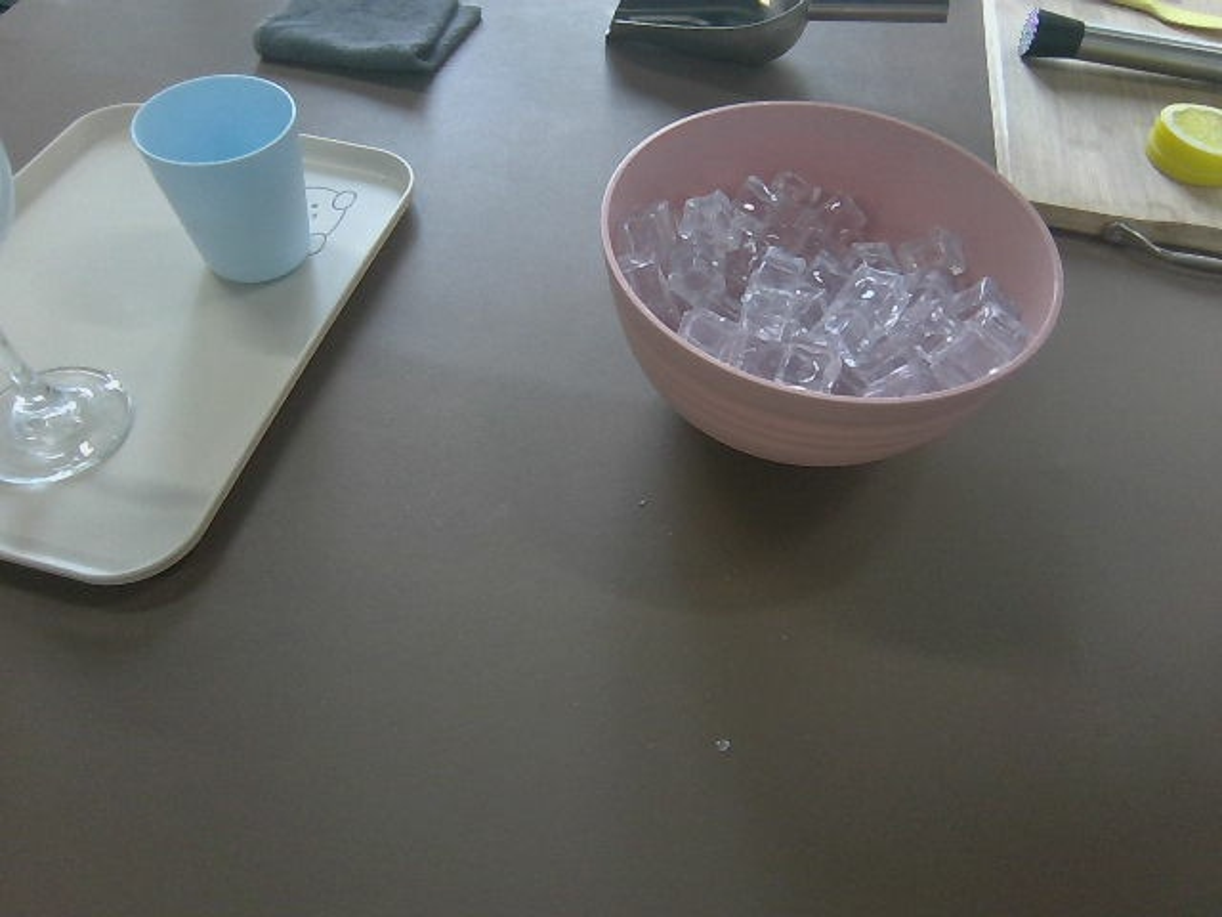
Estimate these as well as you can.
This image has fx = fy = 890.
> Is there more horizontal room between the light-blue cup and the left edge of the photo than between it and the right edge?
No
> Starting at the middle of the photo, does the path to the light-blue cup head away from or towards the right border?
Away from
> Between saying the bowl @ column 909, row 176 is on the photo's right and saying it is on the photo's left, which is the mistake, the first or the second?
The second
